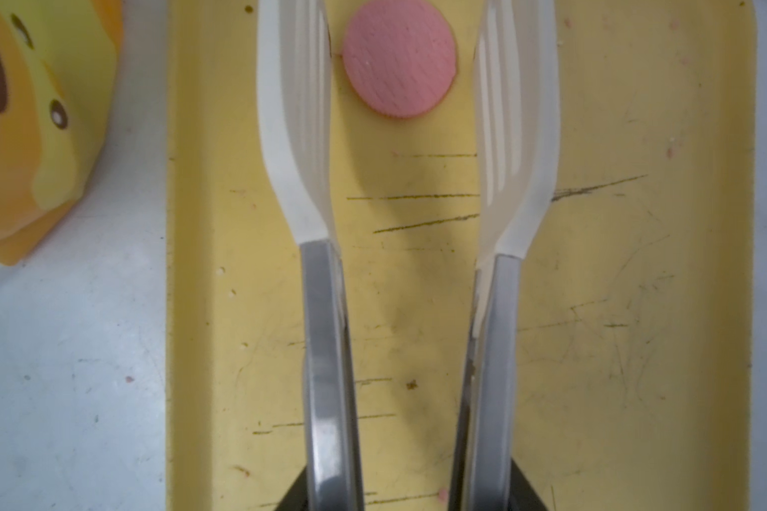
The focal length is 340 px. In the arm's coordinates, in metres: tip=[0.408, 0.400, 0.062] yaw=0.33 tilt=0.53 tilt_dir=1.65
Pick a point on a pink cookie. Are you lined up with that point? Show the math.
Pink cookie: pixel (399, 41)
Going straight down, the gripper lands at: (398, 418)
Offset right in the picture: about -0.002 m
Offset up in the picture: about 0.134 m
Picture right, in the arm's axes = (cos(yaw), sin(yaw)) = (cos(0.33), sin(0.33)) = (0.946, 0.324)
Picture up, in the arm's axes = (-sin(yaw), cos(yaw)) = (-0.324, 0.946)
Move = offset right * picture right + offset up * picture up = -0.002 * (0.946, 0.324) + 0.134 * (-0.324, 0.946) = (-0.045, 0.126) m
Target = tip + move = (0.408, 0.400) + (-0.045, 0.126) = (0.363, 0.526) m
Length of the move = sqrt((-0.045)^2 + 0.126^2) = 0.134 m
Lined up (within 0.02 m)? 0.134 >= 0.02, so no
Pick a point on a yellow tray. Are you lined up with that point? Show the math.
Yellow tray: pixel (636, 285)
Going straight down, the gripper lands at: (398, 418)
Offset right in the picture: about 0.099 m
Offset up in the picture: about 0.049 m
Picture right, in the arm's axes = (cos(yaw), sin(yaw)) = (cos(0.33), sin(0.33)) = (0.946, 0.324)
Picture up, in the arm's axes = (-sin(yaw), cos(yaw)) = (-0.324, 0.946)
Move = offset right * picture right + offset up * picture up = 0.099 * (0.946, 0.324) + 0.049 * (-0.324, 0.946) = (0.078, 0.078) m
Target = tip + move = (0.408, 0.400) + (0.078, 0.078) = (0.486, 0.478) m
Length of the move = sqrt(0.078^2 + 0.078^2) = 0.110 m
Lined up (within 0.02 m)? 0.110 >= 0.02, so no
